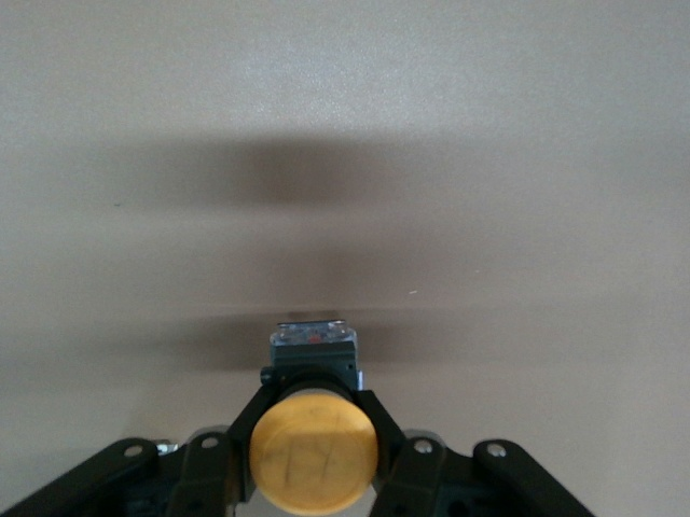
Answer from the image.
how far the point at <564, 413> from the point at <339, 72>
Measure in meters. Around 0.217m.
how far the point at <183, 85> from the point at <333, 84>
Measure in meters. Around 0.065m.
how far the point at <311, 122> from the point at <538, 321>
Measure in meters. Around 0.153m.
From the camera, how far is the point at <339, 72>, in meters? Around 0.181m.
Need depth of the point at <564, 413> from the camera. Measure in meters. Around 0.234m.
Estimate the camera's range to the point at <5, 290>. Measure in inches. Around 7.9in.
